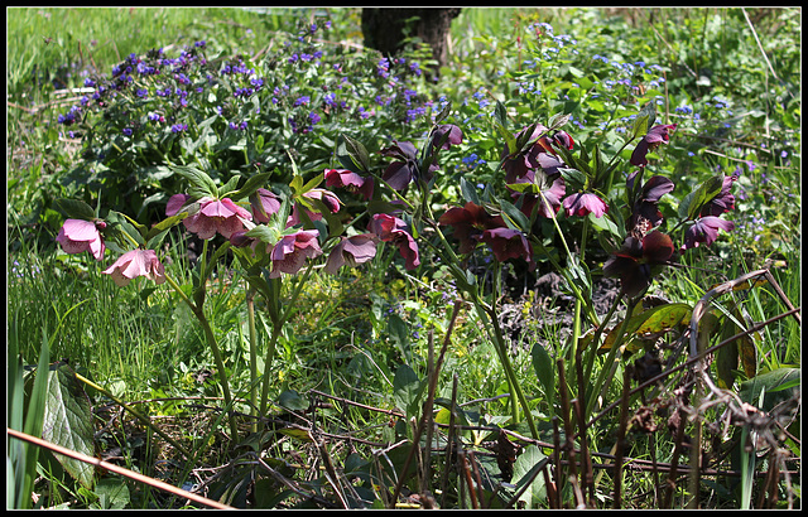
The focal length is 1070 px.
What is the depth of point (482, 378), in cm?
141.0
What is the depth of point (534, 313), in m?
1.647
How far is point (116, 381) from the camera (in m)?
1.338
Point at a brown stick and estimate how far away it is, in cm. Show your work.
Position in the image: (118, 470)
Endpoints: (6, 430), (234, 508)
Size in the image = √((234 - 6)² + (508 - 430)²) = 241 px
Actual size ≈ 21.4 cm
Depth = focal length × actual size / size in the image = 1070 × 21.4 / 241 = 95.0 cm
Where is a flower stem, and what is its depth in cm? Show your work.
Position in the image: (213, 349)
Endpoints: (168, 276), (236, 435)
Size in the image = √((236 - 168)² + (435 - 276)²) = 173 px
Actual size ≈ 18.5 cm
Depth = focal length × actual size / size in the image = 1070 × 18.5 / 173 = 114.4 cm
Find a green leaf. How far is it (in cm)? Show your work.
Position in the image: (70, 421)
Endpoints: (57, 363), (85, 487)
Size in the image = √((85 - 57)² + (487 - 363)²) = 127 px
Actual size ≈ 13.1 cm
Depth = focal length × actual size / size in the image = 1070 × 13.1 / 127 = 110.4 cm
